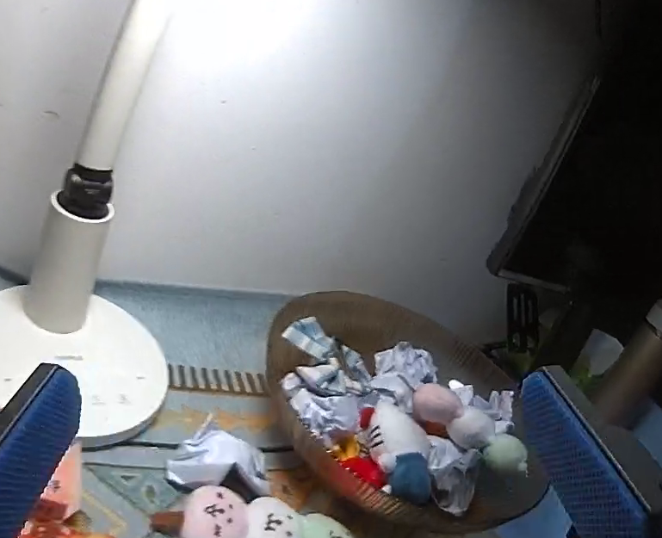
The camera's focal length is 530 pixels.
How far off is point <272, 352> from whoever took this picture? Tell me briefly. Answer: That's 39.1 cm.
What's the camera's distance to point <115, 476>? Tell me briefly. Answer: Close to 30.6 cm.
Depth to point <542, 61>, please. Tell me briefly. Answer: Maybe 51.1 cm.
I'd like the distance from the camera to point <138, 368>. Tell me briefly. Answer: About 37.8 cm from the camera.
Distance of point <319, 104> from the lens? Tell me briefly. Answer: The depth is 44.2 cm.
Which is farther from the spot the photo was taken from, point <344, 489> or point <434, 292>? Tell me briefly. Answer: I'd go with point <434, 292>.
